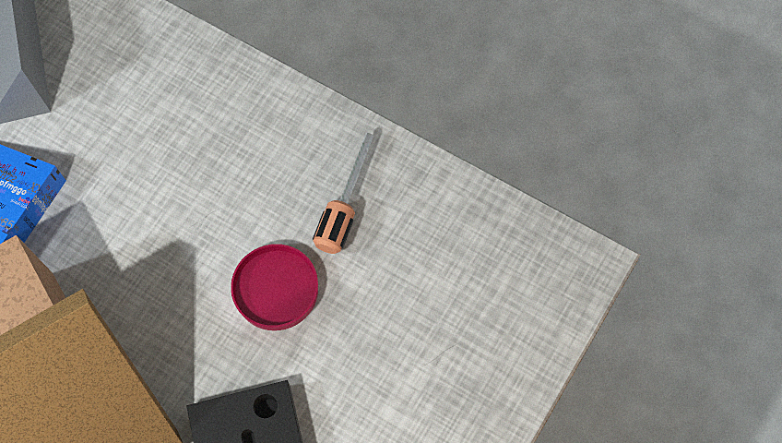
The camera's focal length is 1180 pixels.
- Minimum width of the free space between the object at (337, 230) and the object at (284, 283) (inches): 0.5 inches
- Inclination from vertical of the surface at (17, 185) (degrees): 71 degrees
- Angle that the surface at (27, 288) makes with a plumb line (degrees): 90 degrees
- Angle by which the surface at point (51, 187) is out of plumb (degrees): 0 degrees
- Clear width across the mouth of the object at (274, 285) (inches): 2.7 inches
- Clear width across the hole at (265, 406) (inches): 0.8 inches
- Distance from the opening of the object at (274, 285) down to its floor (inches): 0.4 inches
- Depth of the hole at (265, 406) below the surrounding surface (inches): 0.7 inches
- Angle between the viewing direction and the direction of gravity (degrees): 21 degrees
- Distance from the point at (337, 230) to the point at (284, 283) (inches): 2.5 inches
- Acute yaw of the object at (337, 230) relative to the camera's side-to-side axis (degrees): 71 degrees
